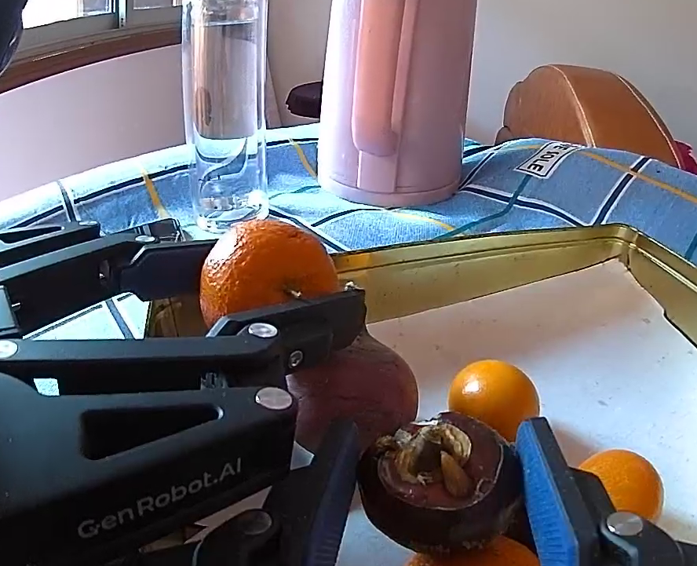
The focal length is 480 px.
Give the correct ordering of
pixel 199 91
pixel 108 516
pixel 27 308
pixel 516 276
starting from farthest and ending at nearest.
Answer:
pixel 199 91 → pixel 516 276 → pixel 27 308 → pixel 108 516

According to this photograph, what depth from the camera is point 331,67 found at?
1.254 ft

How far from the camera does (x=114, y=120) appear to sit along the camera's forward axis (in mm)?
1358

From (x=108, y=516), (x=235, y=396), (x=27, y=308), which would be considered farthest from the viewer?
(x=27, y=308)

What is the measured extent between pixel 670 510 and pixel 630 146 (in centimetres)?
113.4

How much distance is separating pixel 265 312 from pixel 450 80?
0.32 m

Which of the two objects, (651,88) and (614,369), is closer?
(614,369)

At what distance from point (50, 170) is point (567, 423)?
1.47 metres

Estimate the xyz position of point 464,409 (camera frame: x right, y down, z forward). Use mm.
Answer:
(43, 48, 175)

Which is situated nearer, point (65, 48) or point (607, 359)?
point (607, 359)

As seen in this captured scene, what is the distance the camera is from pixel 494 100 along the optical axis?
7.338 feet

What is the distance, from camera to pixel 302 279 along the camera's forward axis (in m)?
0.15

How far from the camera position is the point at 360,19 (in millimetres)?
290

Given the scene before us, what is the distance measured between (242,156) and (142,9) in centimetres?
159.2

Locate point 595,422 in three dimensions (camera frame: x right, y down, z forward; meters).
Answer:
(0.109, 0.063, 0.190)

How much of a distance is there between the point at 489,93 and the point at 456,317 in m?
2.29

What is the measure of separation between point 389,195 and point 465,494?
0.33m

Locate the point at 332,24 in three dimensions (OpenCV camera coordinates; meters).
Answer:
(-0.022, -0.219, 0.370)

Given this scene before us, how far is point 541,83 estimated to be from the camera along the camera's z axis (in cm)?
140.5

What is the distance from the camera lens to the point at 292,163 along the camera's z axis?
0.47 m

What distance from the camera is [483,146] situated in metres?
0.51

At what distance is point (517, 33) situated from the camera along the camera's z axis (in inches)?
79.98
